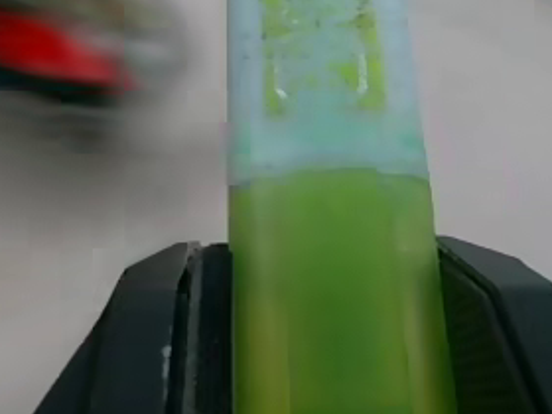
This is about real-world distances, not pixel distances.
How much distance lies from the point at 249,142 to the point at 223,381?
0.032 m

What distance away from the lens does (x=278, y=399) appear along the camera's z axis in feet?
0.261

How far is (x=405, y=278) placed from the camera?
0.085 meters

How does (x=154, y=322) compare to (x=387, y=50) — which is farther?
(x=387, y=50)

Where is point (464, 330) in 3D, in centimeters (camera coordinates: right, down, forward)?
(1.9, 1.3, 8.1)

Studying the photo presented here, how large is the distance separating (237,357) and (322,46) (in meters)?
0.041

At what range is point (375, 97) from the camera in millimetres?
96

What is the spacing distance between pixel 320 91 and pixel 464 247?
0.025 m

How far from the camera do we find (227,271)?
87 millimetres

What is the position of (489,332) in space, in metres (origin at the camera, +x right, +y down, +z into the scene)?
(0.020, 0.012, 0.075)

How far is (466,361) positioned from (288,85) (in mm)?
39

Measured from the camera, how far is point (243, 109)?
0.096 meters

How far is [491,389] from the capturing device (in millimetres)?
73

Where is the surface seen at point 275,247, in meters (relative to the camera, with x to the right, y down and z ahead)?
(0.000, 0.004, 0.086)

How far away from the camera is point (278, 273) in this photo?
85 millimetres

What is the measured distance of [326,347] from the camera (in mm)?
82

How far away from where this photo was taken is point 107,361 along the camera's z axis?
0.068m

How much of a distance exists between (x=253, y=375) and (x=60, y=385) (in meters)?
0.020
